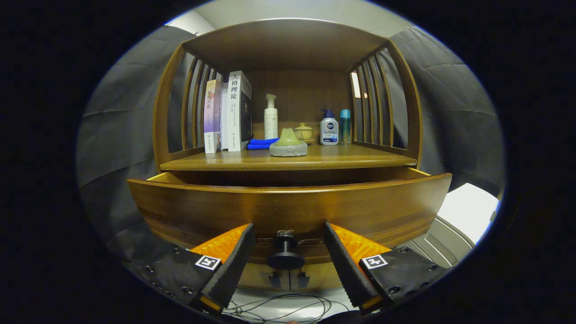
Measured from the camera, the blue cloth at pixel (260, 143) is 387 mm away.
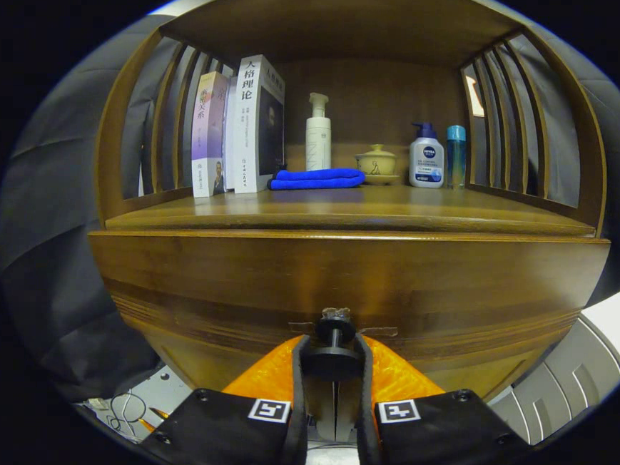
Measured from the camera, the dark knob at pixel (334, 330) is 137 mm away.
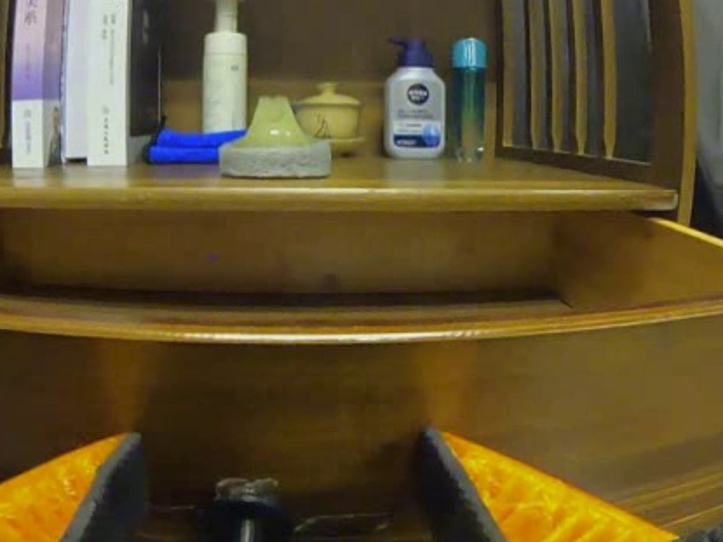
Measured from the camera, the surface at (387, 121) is 559 mm away.
